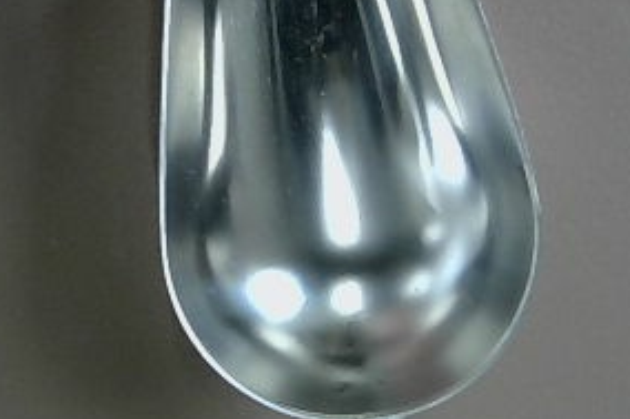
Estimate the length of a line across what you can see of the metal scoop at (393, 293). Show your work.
Actual span ≈ 9.2 cm
Edge pixels: (171, 293), (526, 293)
Span in the image = 526 - 171 = 355 px
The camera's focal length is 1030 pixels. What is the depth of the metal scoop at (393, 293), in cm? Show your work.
Depth = focal length · actual span / span in the image = 1030 · 9.2 / 355 = 26.7 cm
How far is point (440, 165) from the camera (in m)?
0.272
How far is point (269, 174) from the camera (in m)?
0.273
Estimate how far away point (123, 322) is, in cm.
31.1
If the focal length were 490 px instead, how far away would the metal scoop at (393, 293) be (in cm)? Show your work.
Depth = focal length · actual span / span in the image = 490 · 9.2 / 355 = 12.7 cm
